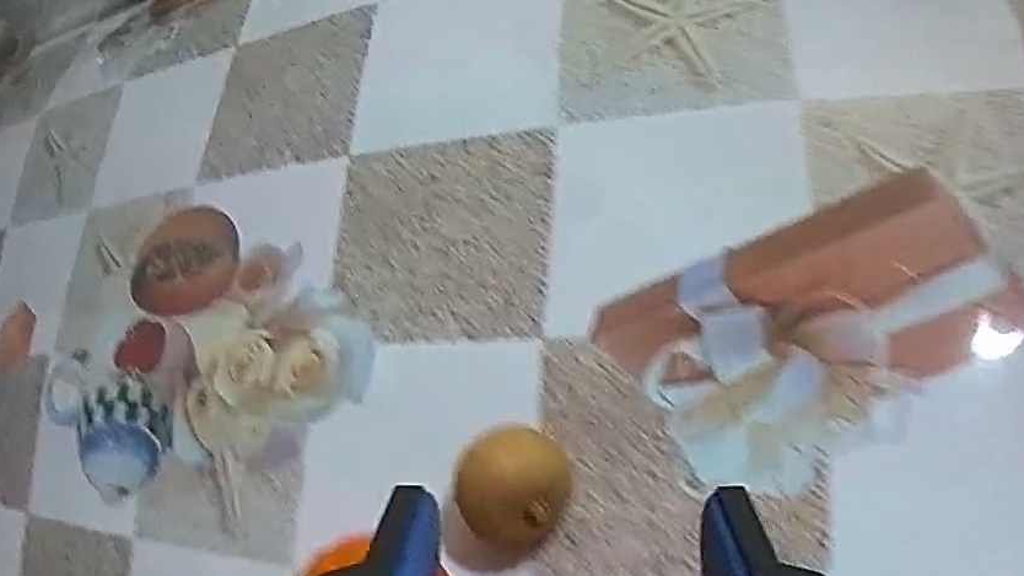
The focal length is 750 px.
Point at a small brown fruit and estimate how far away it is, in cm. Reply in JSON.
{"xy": [515, 475], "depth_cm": 15.1}
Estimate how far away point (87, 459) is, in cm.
22.1
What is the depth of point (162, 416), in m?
0.215
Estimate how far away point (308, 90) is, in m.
0.242
